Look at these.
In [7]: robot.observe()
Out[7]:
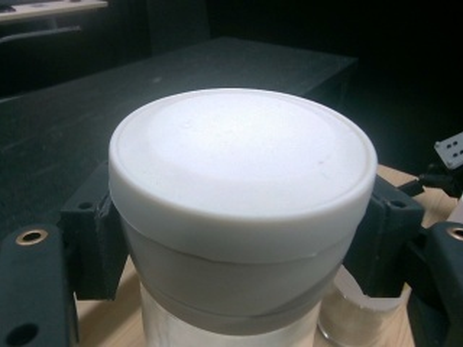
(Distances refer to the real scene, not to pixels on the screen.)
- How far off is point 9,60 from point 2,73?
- Approx. 46 millimetres
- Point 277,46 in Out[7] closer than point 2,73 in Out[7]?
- Yes
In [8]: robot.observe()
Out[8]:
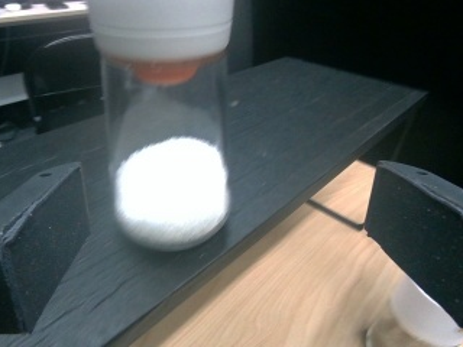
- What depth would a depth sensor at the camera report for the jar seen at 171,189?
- Approx. 128 millimetres
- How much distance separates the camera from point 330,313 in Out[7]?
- Approx. 287 millimetres
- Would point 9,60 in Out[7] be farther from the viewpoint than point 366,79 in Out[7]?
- No
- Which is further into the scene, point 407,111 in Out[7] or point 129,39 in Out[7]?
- Point 129,39 in Out[7]
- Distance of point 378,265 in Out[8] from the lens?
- Approx. 415 millimetres
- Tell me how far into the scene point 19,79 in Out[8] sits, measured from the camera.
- Approx. 1608 millimetres
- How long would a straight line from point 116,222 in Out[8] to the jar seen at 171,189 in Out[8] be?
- Approx. 55 millimetres
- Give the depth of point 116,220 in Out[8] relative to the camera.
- Approx. 164 millimetres
